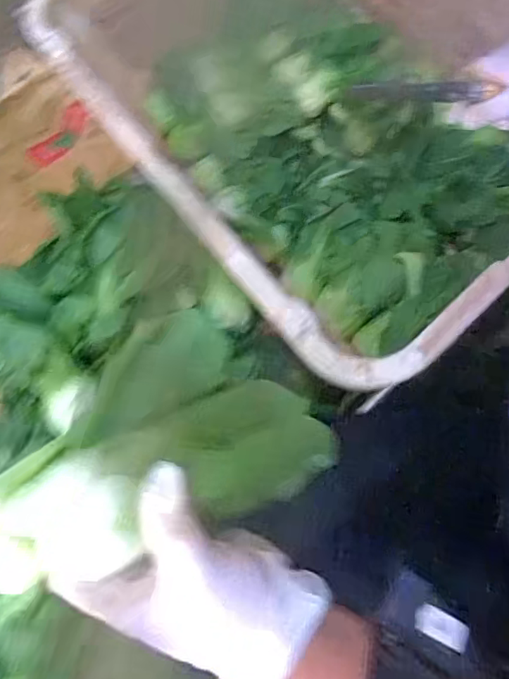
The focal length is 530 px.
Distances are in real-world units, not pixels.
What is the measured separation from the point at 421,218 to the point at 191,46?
0.477 m

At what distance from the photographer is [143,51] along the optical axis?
78.6 centimetres

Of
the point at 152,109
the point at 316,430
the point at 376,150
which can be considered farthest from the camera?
the point at 152,109

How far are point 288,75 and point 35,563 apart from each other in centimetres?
67.9

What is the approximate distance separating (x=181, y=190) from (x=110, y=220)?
0.848 ft

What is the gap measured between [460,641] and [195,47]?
830 millimetres

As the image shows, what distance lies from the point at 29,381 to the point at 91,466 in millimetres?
424

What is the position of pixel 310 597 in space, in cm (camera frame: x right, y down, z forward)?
(3.5, 12.6, 32.7)

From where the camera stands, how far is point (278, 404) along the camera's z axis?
15.78 inches

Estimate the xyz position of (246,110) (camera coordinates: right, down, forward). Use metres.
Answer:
(-0.015, -0.357, 0.764)

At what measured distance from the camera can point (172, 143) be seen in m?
0.838

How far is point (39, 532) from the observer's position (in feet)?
1.050

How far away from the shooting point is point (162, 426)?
34.5cm

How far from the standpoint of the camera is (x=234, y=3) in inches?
29.79

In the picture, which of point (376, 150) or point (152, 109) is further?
point (152, 109)

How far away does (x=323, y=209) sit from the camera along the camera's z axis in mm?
738

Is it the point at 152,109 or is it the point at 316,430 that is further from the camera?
the point at 152,109

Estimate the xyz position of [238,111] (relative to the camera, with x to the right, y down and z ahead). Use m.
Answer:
(-0.027, -0.355, 0.767)

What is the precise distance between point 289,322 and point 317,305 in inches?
9.16

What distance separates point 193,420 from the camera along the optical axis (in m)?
0.359

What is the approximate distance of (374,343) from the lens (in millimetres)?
694

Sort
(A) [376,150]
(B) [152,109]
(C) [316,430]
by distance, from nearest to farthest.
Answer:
(C) [316,430]
(A) [376,150]
(B) [152,109]
